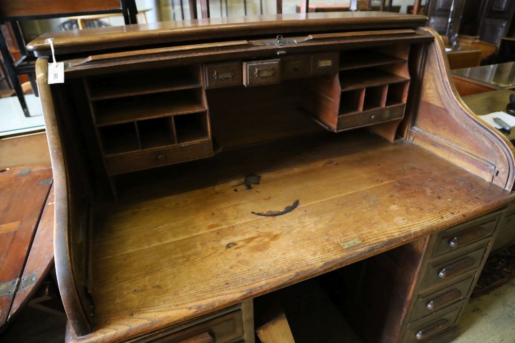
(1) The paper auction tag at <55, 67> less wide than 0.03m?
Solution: no
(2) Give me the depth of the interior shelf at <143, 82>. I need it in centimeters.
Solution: 143.4cm
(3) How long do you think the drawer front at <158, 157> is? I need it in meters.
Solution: 0.350m
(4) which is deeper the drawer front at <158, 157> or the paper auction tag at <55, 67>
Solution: the drawer front
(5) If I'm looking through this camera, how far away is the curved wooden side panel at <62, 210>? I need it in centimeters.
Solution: 110.9cm
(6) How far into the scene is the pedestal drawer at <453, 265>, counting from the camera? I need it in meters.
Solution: 1.651m
